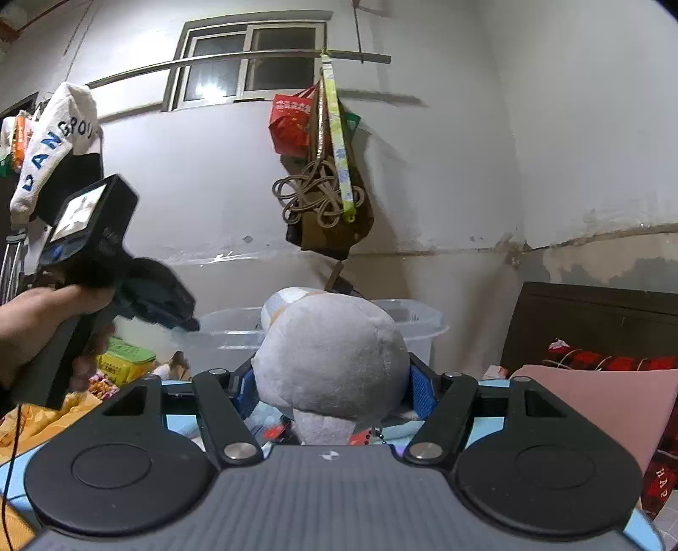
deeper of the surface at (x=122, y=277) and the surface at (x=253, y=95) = the surface at (x=253, y=95)
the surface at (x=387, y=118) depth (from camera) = 113.7 cm
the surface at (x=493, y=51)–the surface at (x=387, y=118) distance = 83.5 cm
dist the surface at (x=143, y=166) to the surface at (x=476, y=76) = 154.7 cm
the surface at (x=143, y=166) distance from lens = 105.1 cm
